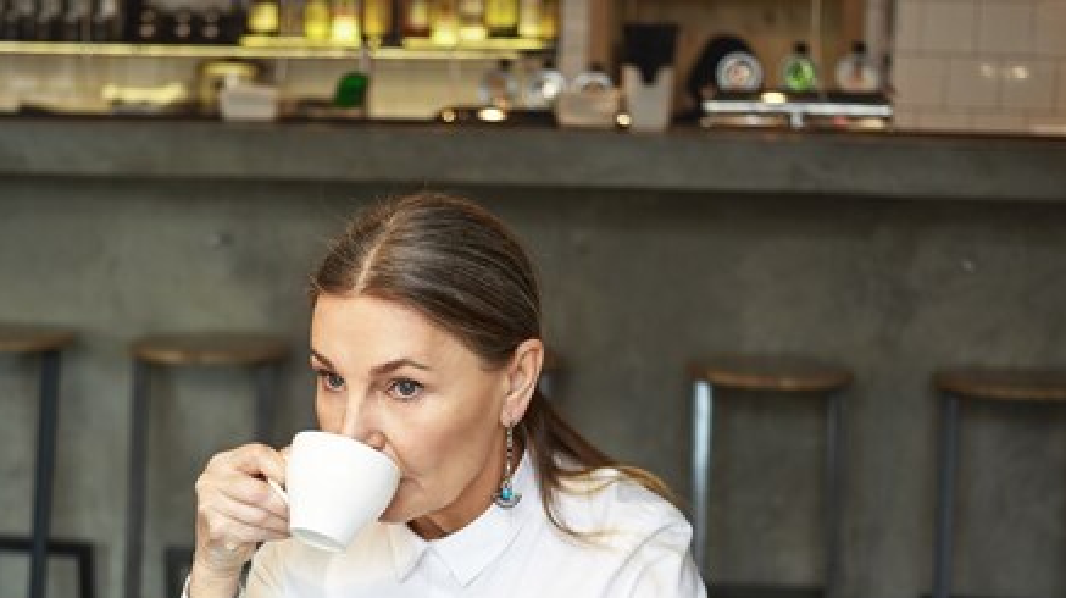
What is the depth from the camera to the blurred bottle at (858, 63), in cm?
459.8
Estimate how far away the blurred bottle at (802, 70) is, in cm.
477.3
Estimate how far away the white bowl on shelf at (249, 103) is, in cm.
407.0
